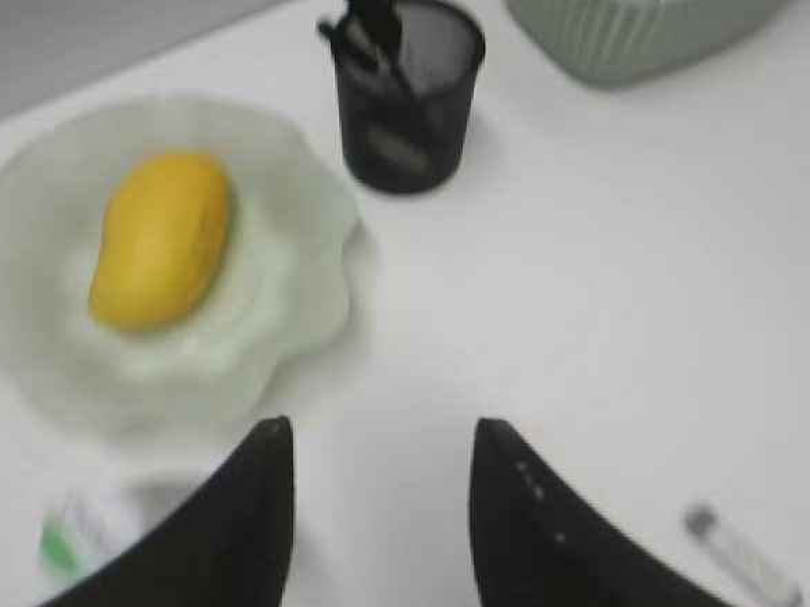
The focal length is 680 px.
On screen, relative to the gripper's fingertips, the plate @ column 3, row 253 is higher.
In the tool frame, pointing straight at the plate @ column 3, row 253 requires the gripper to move down.
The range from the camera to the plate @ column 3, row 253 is 37 cm.
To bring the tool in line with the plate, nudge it left.
